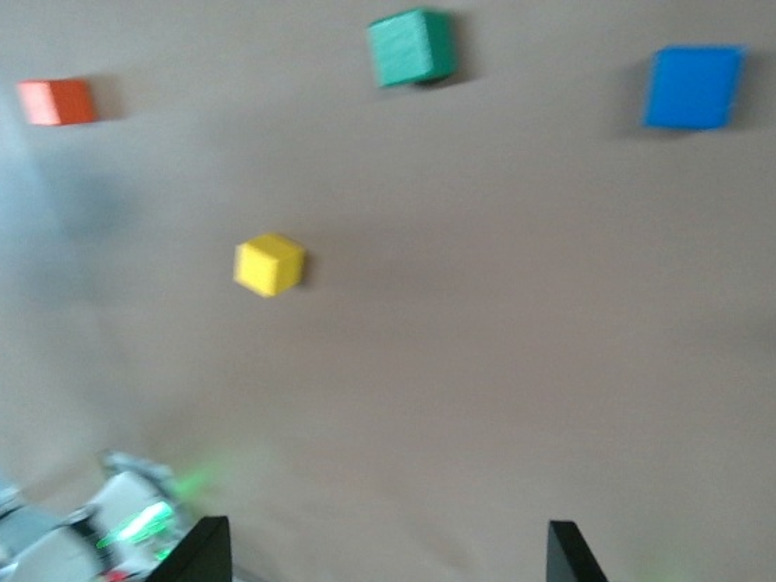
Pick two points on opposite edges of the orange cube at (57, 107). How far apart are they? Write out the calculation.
Actual size: about 5.1 cm
Endpoints: (57, 80), (57, 124)
Size in pixels = 124 - 80 = 44 px
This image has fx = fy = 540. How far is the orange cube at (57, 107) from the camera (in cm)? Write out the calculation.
Depth = focal length * actual size / size in pixels = 540 * 5.1 / 44 = 62.6 cm
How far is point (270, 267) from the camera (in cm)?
58.4
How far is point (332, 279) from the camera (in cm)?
61.7
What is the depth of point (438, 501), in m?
0.69
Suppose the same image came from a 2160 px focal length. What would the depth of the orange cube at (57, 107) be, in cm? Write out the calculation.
Depth = focal length * actual size / size in pixels = 2160 * 5.1 / 44 = 250.4 cm
